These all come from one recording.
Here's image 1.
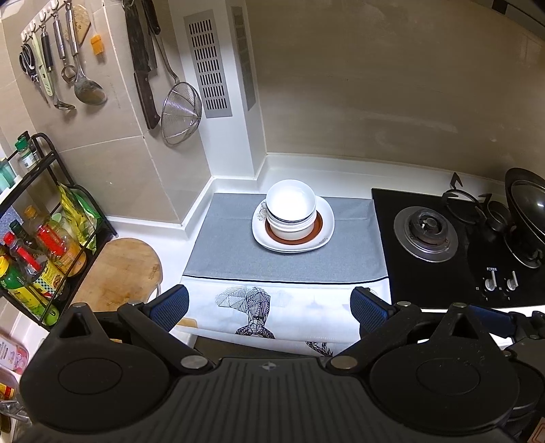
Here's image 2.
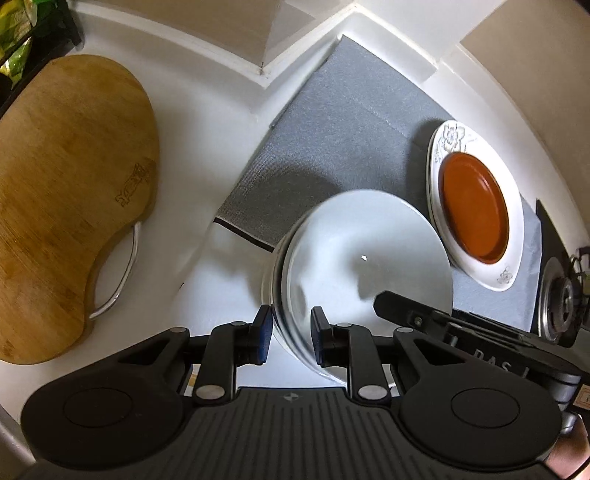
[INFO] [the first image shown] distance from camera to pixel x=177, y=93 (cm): 47.5
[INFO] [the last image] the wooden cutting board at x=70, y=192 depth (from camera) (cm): 18.3
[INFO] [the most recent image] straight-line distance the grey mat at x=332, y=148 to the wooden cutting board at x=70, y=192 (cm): 25.3
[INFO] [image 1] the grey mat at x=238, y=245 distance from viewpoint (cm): 64.5
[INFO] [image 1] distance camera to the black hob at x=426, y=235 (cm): 56.6
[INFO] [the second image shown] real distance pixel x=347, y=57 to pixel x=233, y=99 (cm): 16.0
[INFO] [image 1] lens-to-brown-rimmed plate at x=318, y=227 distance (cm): 63.4
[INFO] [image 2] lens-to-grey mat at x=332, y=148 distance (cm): 26.1
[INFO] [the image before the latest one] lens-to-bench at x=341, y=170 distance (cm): 81.8
